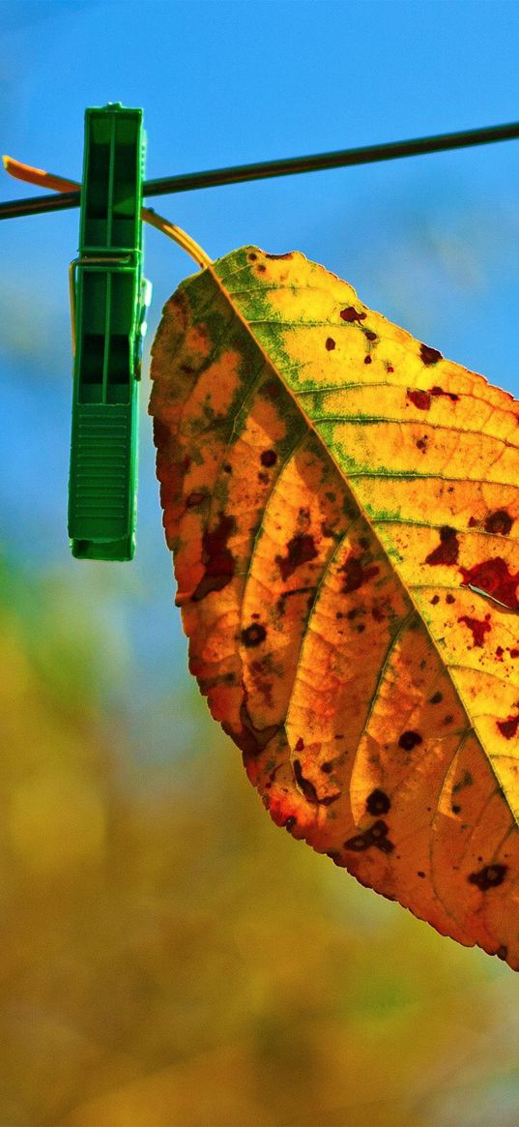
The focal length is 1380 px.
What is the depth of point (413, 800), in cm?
20.2
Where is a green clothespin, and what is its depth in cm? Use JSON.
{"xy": [106, 336], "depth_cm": 21.9}
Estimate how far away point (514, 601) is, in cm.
20.4
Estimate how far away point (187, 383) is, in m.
0.211
